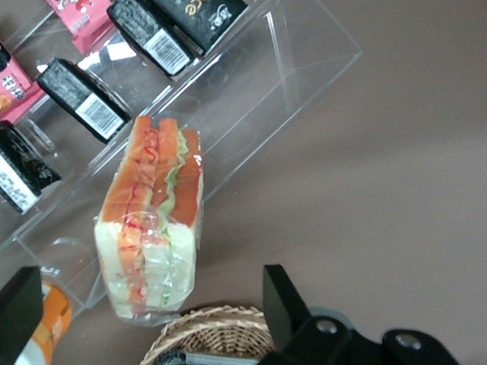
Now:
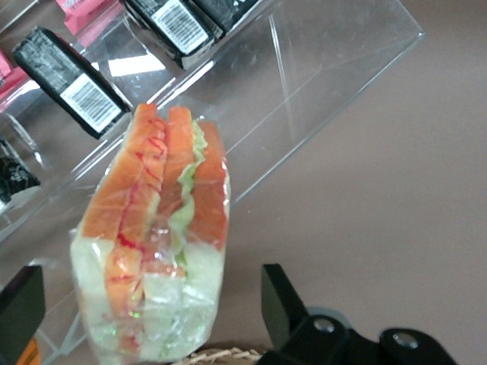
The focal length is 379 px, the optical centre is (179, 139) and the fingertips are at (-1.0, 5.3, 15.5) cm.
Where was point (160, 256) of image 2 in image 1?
[152, 232]
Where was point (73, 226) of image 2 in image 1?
[94, 213]
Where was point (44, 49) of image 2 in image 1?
[61, 75]
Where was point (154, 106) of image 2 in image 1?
[148, 118]
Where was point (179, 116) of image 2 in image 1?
[168, 128]
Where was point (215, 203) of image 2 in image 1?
[190, 195]
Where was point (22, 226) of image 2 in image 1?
[51, 213]
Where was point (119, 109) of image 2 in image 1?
[121, 120]
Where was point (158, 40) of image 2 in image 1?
[150, 61]
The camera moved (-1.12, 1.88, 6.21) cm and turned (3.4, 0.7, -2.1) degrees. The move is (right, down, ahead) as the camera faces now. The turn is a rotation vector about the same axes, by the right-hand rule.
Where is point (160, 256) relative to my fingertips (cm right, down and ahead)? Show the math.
In image 1: (152, 232)
Lens distortion: small
Without the rotation = (152, 232) rotated by (-3.4, -0.7, 2.1) degrees = (143, 255)
Shift in x = 143 - 160 = -17 px
Pixels from centre = 143 - 179 = -36 px
Depth = (focal length × move right - pixels from centre × move ahead) / shift = (379 × (-1.12) - (-36) × 6.21) / (-17) = (-424.48 - (-223.56)) / (-17) = -200.92 / (-17) = 11.8 cm
Right of the camera = (x - centre x) × depth / focal length = (160 - 179) × 11.8 / 379 = -0.6 cm
Down from the camera = (y - centre y) × depth / focal length = (256 - 139) × 11.8 / 379 = 3.6 cm
Offset = (right, down, depth) - fingertips = (-0.6, 3.6, 11.8) - (-1.0, 5.3, 15.5) = (0.4, -1.7, -3.7) cm
Would the fingertips close on that exact spot? no
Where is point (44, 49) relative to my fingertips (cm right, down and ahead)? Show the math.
In image 1: (61, 75)
Lens distortion: small
Without the rotation = (61, 75) rotated by (-3.4, -0.7, 2.1) degrees = (59, 93)
Shift in y = 93 - 49 = 44 px
Pixels from centre = 93 - 139 = -46 px
Depth = (focal length × move down - pixels from centre × move ahead) / shift = (379 × 1.88 - (-46) × 6.21) / 44 = (712.52 - (-285.66)) / 44 = 998.18 / 44 = 22.7 cm
Right of the camera = (x - centre x) × depth / focal length = (44 - 179) × 22.7 / 379 = -8.1 cm
Down from the camera = (y - centre y) × depth / focal length = (49 - 139) × 22.7 / 379 = -5.4 cm
Offset = (right, down, depth) - fingertips = (-8.1, -5.4, 22.7) - (-1.0, 5.3, 15.5) = (-7.1, -10.7, 7.2) cm
Would the fingertips close on that exact spot? no
